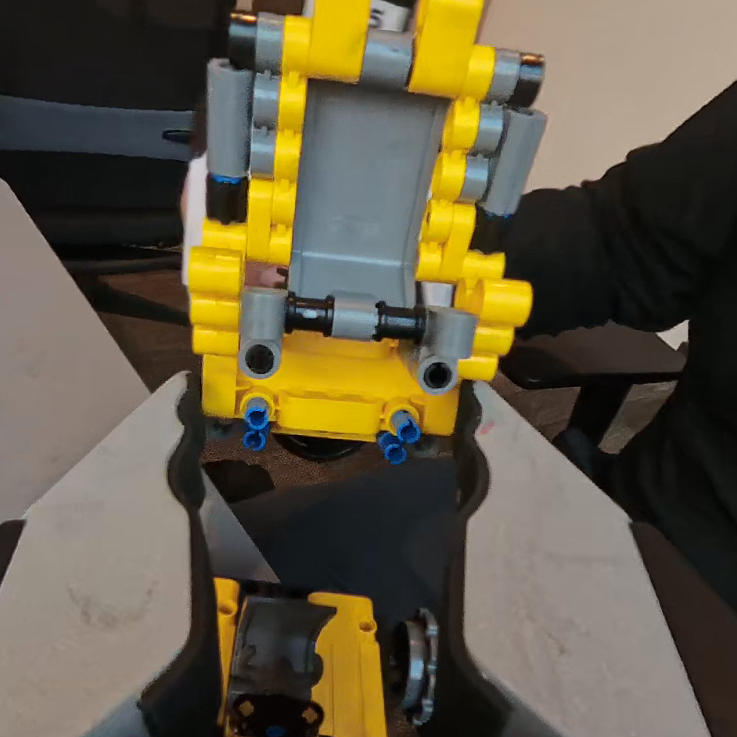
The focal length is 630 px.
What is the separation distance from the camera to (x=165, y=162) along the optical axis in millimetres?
1188

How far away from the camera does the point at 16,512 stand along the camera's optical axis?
0.839ft

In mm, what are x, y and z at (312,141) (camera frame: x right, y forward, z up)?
(-12, 124, 41)

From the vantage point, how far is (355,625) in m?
0.183

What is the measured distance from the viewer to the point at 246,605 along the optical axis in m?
0.165

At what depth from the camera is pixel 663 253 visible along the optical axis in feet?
1.484

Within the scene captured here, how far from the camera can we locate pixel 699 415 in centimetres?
42.3

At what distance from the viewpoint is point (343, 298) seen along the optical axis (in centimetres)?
11.5

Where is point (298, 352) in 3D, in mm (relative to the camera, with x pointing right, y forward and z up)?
(-15, 131, 2)

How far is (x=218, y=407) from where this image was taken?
0.124m

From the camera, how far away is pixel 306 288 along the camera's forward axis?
0.127 meters
